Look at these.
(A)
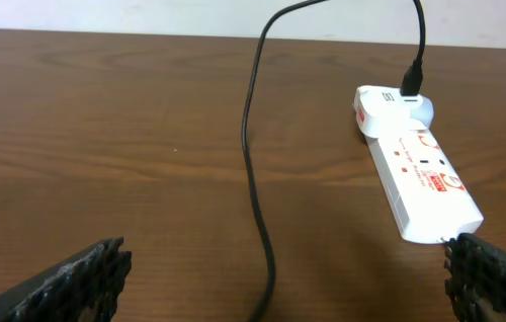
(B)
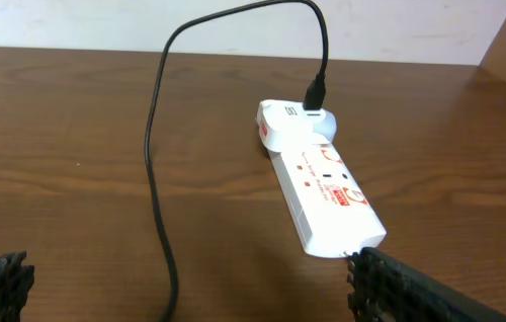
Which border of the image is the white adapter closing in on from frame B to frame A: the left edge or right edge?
right edge
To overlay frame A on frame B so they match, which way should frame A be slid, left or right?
left
